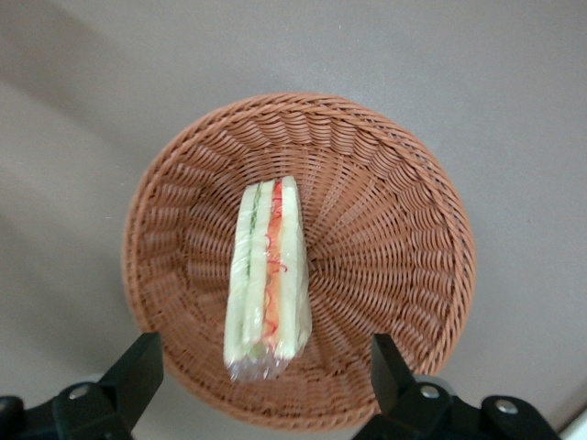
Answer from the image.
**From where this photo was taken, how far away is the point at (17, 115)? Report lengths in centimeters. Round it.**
35

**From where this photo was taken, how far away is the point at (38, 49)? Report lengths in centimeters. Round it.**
33

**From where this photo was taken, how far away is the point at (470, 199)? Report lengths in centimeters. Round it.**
32

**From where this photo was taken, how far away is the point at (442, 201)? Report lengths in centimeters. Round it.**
27

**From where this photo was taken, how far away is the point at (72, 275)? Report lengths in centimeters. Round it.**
37

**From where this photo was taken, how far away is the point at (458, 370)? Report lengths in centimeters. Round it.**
35

